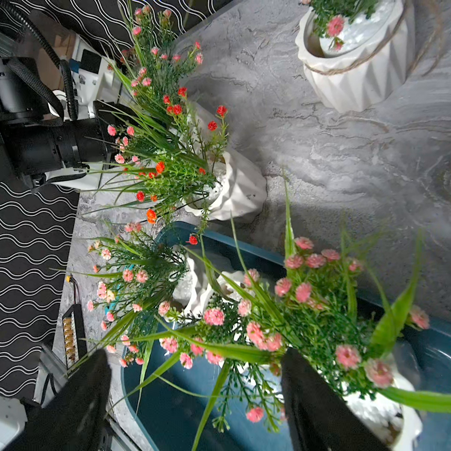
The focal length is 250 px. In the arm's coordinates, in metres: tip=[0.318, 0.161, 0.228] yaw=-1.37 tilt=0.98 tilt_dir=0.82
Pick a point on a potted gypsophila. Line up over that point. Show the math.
Potted gypsophila: at (356, 38)
Spot straight below the gripper: (273, 344)
Gap right in the picture ≈ 0.062 m
Gap up in the picture ≈ 0.222 m
Picture right, in the arm's axes = (cos(yaw), sin(yaw)) = (cos(-1.37), sin(-1.37)) = (0.199, -0.980)
Picture up, in the arm's axes = (-sin(yaw), cos(yaw)) = (0.980, 0.199)
Move = gap right · picture right + gap up · picture up = 0.062 · (0.199, -0.980) + 0.222 · (0.980, 0.199) = (0.230, -0.017) m
Target = tip + move = (0.318, 0.161) + (0.230, -0.017) = (0.548, 0.144) m
Distance to move = √(0.230² + (-0.017)²) = 0.231 m
Already lined up (within 0.02 m)? 0.231 ≥ 0.02, so no
